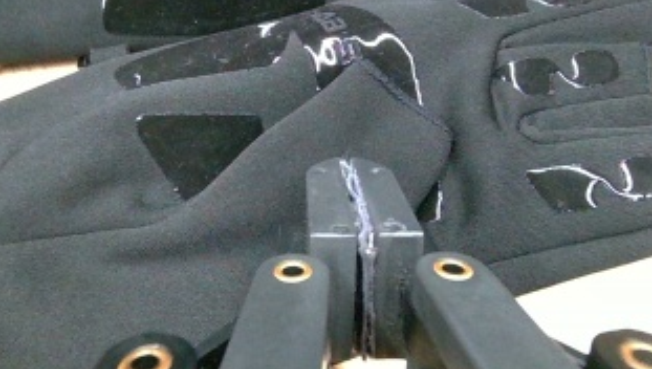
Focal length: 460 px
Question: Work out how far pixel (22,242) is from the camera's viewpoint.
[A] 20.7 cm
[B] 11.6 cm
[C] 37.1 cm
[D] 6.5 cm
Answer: [B] 11.6 cm

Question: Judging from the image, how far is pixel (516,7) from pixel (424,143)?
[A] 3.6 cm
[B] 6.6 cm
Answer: [B] 6.6 cm

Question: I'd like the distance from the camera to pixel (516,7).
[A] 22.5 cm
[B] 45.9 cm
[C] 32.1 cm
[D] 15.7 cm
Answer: [D] 15.7 cm

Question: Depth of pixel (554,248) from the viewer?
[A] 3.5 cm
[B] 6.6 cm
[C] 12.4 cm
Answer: [C] 12.4 cm

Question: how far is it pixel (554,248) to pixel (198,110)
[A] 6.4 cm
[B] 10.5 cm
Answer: [B] 10.5 cm

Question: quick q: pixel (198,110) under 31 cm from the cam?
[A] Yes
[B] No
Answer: [A] Yes

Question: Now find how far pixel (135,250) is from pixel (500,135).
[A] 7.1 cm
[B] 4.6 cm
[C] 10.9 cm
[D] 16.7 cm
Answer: [C] 10.9 cm

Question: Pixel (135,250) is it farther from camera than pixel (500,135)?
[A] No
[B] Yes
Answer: [A] No

